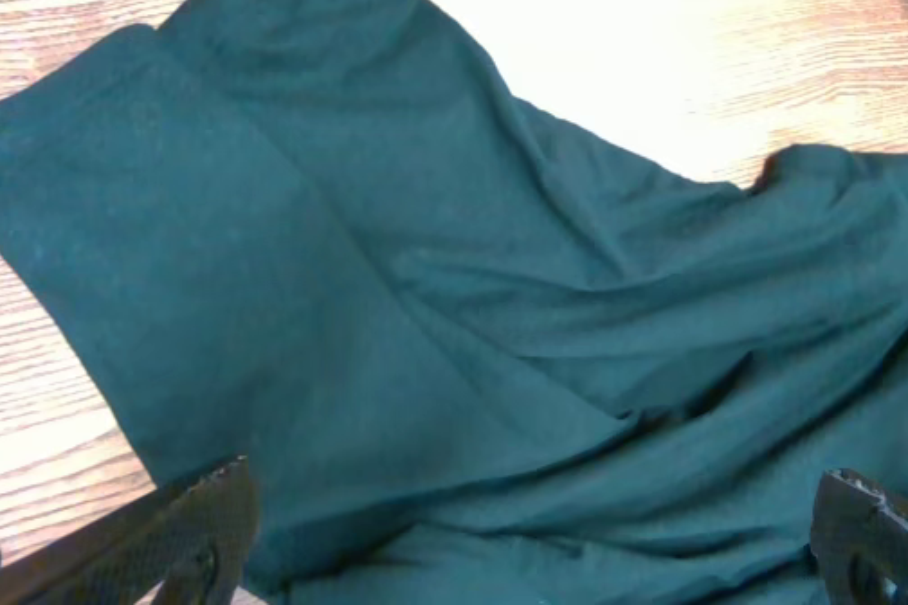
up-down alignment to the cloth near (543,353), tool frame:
Down by 11.8 cm
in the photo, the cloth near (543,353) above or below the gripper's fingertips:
Above
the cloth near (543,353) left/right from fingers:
Right by 0.2 cm
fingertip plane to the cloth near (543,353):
22.3 cm
